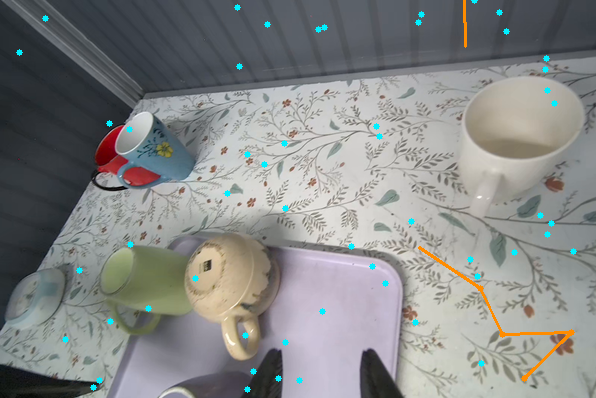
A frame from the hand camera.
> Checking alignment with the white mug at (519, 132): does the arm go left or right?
Right.
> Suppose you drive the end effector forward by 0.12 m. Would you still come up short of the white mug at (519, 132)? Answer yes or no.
Yes.
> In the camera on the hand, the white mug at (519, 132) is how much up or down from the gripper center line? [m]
Up 0.046 m.
